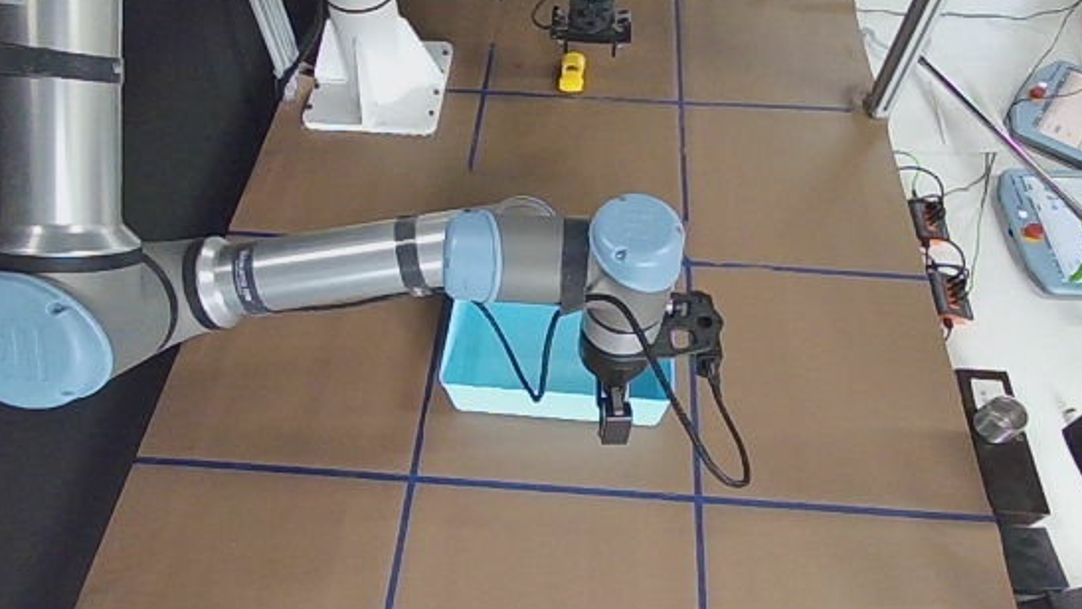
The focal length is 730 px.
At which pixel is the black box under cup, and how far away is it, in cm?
(1011, 479), 106.2 cm
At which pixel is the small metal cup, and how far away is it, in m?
(1001, 418), 1.091 m
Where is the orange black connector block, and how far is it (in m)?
(950, 285), 1.289 m
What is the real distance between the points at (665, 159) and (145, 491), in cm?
100.6
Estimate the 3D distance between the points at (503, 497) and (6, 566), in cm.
64.5
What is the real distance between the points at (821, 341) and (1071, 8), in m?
1.305
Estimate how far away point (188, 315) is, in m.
0.716
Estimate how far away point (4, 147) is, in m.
0.565
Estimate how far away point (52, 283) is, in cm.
56.2
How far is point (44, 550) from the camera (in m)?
1.011
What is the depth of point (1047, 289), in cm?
131.8
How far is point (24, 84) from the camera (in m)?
0.550
